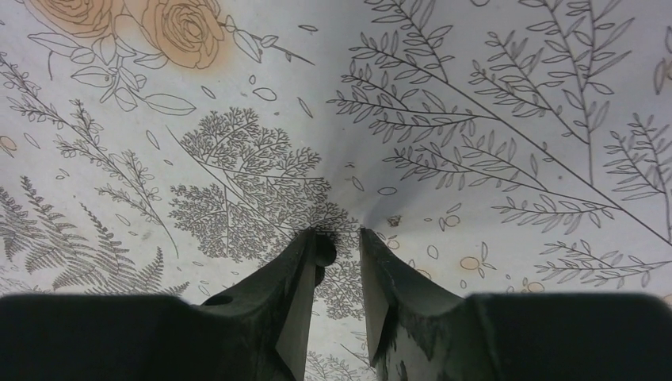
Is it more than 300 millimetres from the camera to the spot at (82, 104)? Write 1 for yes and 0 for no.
0
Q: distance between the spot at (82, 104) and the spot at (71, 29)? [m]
0.03 metres
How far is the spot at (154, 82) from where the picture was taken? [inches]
5 inches
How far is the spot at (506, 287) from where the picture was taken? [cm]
16 centimetres
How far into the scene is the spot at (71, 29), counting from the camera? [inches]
5 inches
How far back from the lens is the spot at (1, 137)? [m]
0.16 metres
